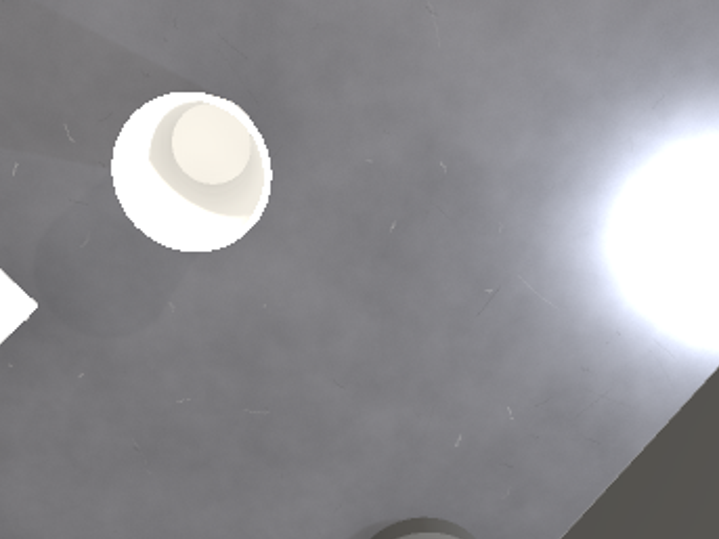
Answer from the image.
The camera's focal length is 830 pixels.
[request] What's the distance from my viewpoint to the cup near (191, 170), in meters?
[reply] 0.450 m
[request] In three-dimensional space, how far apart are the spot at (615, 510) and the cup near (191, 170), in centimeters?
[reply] 57.2 cm
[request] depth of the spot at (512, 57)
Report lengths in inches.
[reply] 17.7 in
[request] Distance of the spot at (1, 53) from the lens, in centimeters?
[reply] 43.0 cm
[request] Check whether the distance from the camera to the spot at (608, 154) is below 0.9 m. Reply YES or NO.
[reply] YES
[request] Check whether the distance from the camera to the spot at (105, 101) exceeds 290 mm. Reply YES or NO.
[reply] YES
